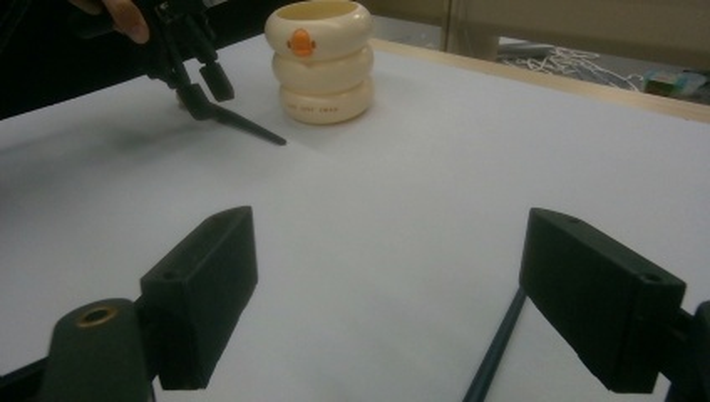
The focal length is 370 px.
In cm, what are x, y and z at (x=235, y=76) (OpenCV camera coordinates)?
(-15.9, -16.7, 48.4)

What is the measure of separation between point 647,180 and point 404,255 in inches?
7.98

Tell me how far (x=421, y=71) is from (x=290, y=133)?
8.09 inches

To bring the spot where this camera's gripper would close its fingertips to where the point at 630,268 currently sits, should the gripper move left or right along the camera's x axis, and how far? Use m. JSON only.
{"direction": "right", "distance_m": 0.044}

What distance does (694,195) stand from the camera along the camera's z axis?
260 millimetres

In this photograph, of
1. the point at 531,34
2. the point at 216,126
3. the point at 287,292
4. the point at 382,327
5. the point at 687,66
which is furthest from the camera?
the point at 531,34

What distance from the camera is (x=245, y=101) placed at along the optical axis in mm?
424

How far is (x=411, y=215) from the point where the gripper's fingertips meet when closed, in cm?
15.5

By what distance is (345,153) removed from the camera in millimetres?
330

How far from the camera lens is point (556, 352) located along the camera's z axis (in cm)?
18.0

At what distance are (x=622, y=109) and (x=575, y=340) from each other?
0.377 meters

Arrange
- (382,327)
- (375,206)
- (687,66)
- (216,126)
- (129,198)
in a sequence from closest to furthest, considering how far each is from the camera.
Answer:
(382,327)
(375,206)
(129,198)
(216,126)
(687,66)

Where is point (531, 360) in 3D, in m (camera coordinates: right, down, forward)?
(0.087, 0.078, 0.177)

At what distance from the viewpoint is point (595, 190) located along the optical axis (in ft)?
0.890

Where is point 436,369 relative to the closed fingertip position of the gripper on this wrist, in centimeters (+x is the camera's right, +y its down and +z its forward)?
(3.1, 7.6, 6.5)

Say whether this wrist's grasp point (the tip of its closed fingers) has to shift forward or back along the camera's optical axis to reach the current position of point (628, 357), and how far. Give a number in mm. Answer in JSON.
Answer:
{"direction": "back", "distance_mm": 43}

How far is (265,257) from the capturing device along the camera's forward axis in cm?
24.1

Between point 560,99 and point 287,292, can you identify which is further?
point 560,99

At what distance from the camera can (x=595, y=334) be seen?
0.076 m

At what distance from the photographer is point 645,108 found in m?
0.399

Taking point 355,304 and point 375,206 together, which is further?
point 375,206

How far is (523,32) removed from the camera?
149.2 cm

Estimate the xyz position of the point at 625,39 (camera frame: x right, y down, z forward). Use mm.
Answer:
(985, -590, 1315)

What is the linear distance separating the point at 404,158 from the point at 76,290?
0.255 meters

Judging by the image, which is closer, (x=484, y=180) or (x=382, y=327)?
(x=382, y=327)

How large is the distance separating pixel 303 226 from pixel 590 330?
0.664ft

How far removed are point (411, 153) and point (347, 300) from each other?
6.29 inches
